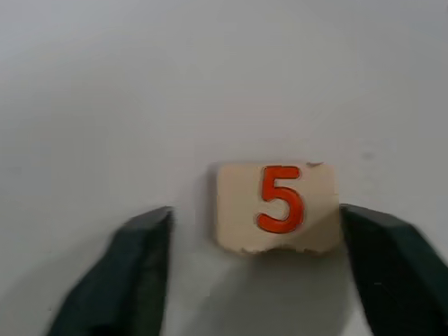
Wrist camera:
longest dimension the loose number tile 4 cm
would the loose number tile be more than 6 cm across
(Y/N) N
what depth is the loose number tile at 10 cm
